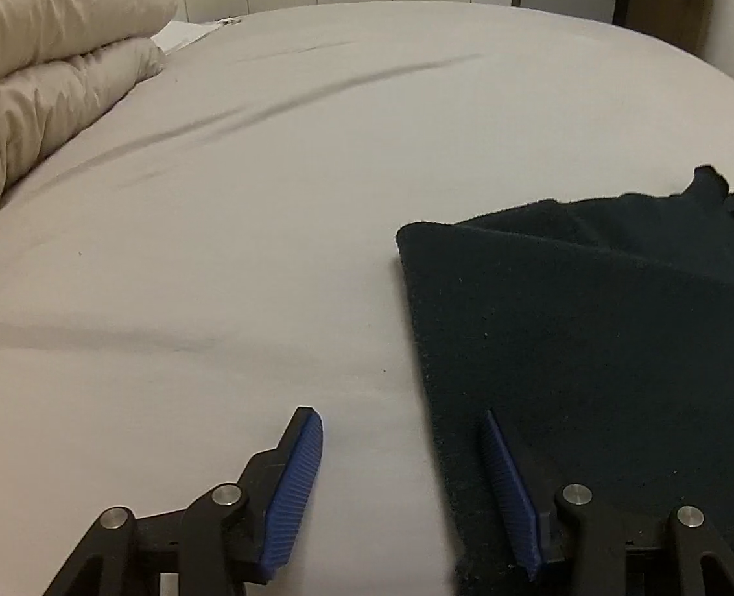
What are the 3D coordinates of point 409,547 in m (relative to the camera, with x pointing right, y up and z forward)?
(0.011, -0.074, 0.102)

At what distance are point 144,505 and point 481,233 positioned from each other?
0.577 feet

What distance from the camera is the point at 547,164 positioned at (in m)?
0.251

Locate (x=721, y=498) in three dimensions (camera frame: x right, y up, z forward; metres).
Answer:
(0.122, -0.069, 0.084)

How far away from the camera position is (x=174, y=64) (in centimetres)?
62.2

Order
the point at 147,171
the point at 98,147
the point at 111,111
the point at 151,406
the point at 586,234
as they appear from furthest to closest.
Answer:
1. the point at 111,111
2. the point at 98,147
3. the point at 147,171
4. the point at 586,234
5. the point at 151,406

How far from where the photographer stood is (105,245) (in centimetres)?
21.9

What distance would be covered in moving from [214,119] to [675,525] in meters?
0.424

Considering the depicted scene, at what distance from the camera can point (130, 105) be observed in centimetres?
45.5

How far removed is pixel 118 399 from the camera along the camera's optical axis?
0.468 feet

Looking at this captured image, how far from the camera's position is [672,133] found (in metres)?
0.322

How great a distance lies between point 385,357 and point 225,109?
34.1cm

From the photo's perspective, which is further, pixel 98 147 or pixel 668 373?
pixel 98 147

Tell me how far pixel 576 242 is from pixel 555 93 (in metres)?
0.307

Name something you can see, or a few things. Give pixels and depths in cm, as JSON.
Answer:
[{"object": "sweater", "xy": [672, 351], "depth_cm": 12.6}, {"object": "bed", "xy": [218, 222], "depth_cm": 22.0}]

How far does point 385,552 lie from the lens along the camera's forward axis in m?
0.102

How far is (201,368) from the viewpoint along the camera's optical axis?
0.153 meters

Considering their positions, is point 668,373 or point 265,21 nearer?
point 668,373
